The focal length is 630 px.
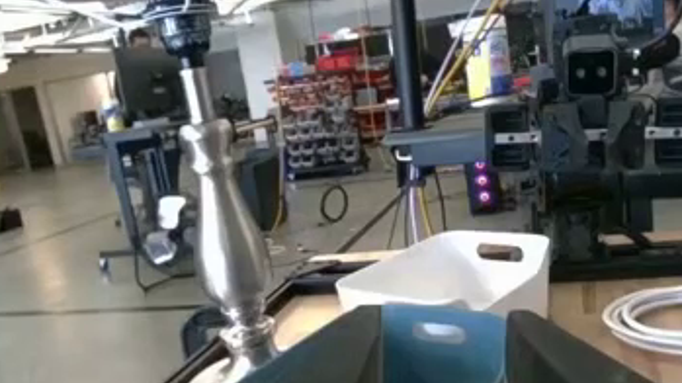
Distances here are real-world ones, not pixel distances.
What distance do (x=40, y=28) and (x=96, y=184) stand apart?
4.081ft

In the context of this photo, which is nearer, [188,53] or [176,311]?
[188,53]

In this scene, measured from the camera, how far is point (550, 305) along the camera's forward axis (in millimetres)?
597

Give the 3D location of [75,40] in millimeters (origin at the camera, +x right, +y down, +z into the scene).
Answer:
(-2053, -1169, 5124)

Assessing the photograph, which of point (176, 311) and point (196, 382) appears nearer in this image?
point (196, 382)

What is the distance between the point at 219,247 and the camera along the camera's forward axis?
493 millimetres

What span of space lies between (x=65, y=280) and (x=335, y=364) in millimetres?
3887

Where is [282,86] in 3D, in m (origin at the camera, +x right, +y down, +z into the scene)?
(-0.389, -0.704, 4.385)

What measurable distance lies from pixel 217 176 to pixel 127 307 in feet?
9.01

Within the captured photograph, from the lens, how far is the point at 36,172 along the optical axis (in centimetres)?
543.6

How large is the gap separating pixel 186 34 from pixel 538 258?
35.0 centimetres

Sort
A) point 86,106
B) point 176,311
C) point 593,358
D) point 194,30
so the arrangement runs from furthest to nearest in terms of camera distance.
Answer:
point 86,106 → point 176,311 → point 194,30 → point 593,358

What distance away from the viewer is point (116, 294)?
10.601 ft

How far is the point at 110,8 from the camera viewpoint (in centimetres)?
49.8

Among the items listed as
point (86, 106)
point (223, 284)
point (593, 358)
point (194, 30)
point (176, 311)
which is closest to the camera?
point (593, 358)

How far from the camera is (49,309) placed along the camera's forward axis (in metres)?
3.20

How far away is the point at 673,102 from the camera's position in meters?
0.56

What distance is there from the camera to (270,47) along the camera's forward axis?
4.60 meters

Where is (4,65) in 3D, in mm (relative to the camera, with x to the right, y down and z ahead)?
(-2570, -960, 5084)

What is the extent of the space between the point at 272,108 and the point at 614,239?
12.947 feet

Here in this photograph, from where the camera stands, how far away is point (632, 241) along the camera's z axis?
0.68 m

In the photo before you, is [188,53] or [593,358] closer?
[593,358]

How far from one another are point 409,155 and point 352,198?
9.330 ft
